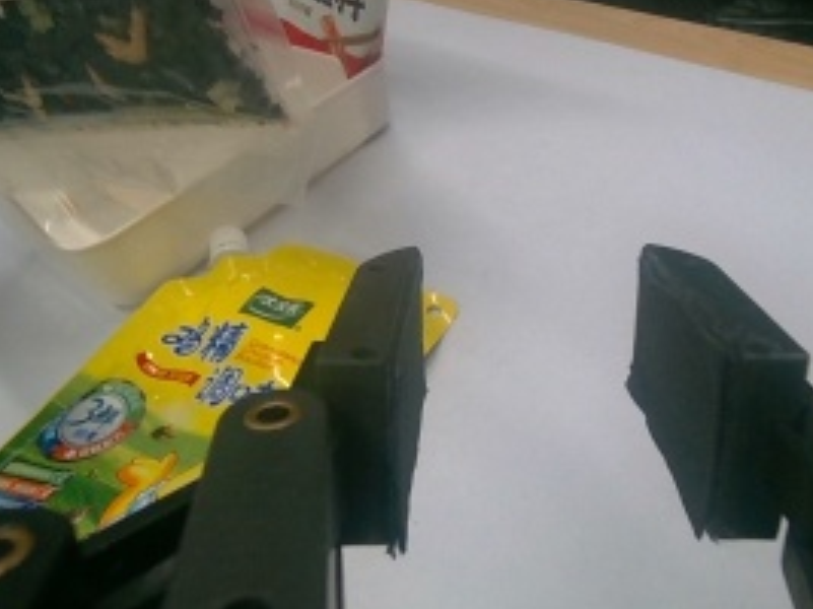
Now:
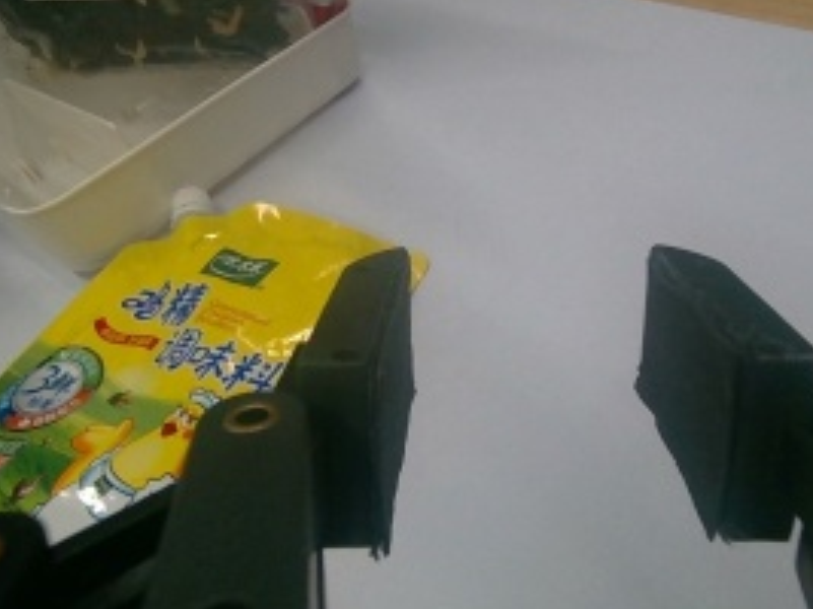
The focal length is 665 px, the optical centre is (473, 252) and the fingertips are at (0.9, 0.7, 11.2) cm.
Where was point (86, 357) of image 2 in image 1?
[129, 391]
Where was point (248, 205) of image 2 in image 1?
[283, 245]
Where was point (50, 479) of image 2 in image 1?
[99, 510]
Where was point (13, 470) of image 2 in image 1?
[62, 500]
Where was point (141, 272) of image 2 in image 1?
[180, 308]
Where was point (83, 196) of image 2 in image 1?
[129, 232]
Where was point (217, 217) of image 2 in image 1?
[254, 257]
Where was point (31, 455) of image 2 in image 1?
[79, 486]
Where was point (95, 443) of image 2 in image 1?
[141, 476]
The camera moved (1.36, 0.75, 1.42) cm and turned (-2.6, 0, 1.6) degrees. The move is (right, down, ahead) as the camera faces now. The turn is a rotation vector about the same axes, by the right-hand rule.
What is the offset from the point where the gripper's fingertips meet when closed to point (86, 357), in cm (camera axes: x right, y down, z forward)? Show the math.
Same point in image 1: (129, 391)
Lens distortion: small
Without the rotation = (129, 391) rotated by (2.6, 0, -1.6) degrees = (136, 369)
Disparity in x = 136 - 86 = 50 px
Pixels from centre = 136 - 473 = -337 px
Depth = (focal length * move right - pixels from centre * move ahead) / disparity = (665 * 1.36 - (-337) * 1.42) / 50 = (904.4 - (-478.54)) / 50 = 1382.94 / 50 = 27.7 cm
Right of the camera = (x - centre x) * depth / focal length = (86 - 473) * 27.7 / 665 = -16.1 cm
Down from the camera = (y - centre y) * depth / focal length = (357 - 252) * 27.7 / 665 = 4.4 cm
From the fingertips = (right, down, depth) - fingertips = (-16.1, 4.4, 27.7) - (0.9, 0.7, 11.2) = (-17.0, 3.7, 16.5) cm
Is that point where the fingertips would close? no
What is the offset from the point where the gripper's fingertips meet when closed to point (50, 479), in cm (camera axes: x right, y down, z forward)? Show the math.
Same point in image 1: (99, 510)
Lens distortion: small
Without the rotation = (99, 510) rotated by (2.6, 0, -1.6) degrees = (112, 486)
Disparity in x = 112 - 50 = 62 px
Pixels from centre = 112 - 473 = -361 px
Depth = (focal length * move right - pixels from centre * move ahead) / disparity = (665 * 1.36 - (-361) * 1.42) / 62 = (904.4 - (-512.62)) / 62 = 1417.02 / 62 = 22.9 cm
Right of the camera: about -14.8 cm
Down from the camera: about 7.9 cm
From the fingertips = (right, down, depth) - fingertips = (-14.8, 7.9, 22.9) - (0.9, 0.7, 11.2) = (-15.7, 7.2, 11.7) cm
Is that point where the fingertips would close? no
